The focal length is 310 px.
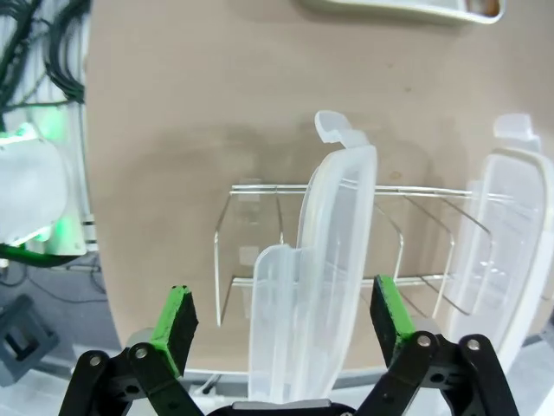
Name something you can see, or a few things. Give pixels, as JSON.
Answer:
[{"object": "lid", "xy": [333, 259]}]

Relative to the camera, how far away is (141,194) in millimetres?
270

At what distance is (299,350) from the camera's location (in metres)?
0.130

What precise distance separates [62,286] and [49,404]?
700 millimetres

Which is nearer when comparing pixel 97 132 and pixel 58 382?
pixel 97 132

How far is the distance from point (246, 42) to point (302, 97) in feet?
0.220

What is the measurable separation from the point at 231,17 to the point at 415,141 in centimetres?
19.5

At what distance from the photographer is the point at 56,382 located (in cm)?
128.8

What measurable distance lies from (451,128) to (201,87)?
23.0 cm

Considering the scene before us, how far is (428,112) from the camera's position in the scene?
255 millimetres

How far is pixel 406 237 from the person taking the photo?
0.946ft

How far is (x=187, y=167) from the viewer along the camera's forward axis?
0.264 metres

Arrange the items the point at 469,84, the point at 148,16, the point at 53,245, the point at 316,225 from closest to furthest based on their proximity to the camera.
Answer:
the point at 316,225 → the point at 148,16 → the point at 469,84 → the point at 53,245

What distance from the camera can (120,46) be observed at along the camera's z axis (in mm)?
230

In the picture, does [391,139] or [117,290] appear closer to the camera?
[391,139]

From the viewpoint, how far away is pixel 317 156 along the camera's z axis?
10.42 inches

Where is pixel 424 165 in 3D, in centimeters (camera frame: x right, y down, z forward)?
(13.7, -4.7, 26.8)

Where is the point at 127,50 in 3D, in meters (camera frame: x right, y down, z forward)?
(-0.133, -0.147, 0.232)
